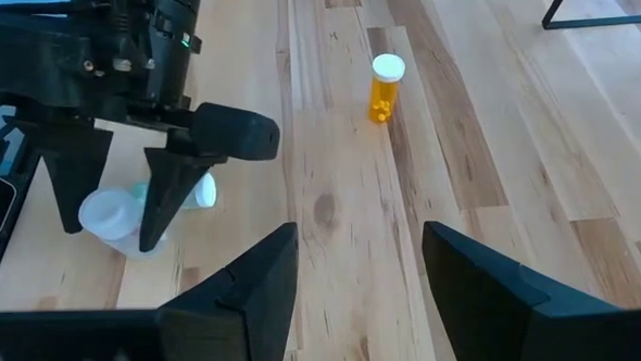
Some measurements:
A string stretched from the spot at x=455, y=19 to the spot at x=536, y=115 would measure 0.15 meters.
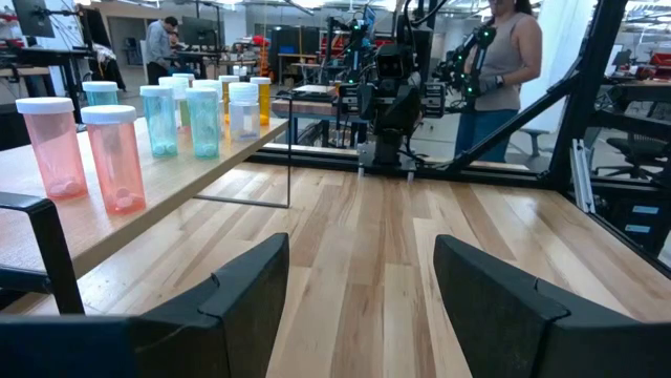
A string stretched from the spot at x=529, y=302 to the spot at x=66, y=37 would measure 4.79 meters.
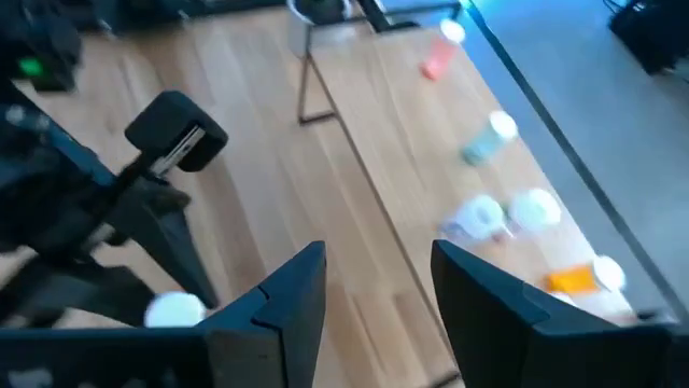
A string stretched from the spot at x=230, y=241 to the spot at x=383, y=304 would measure 0.21 meters.
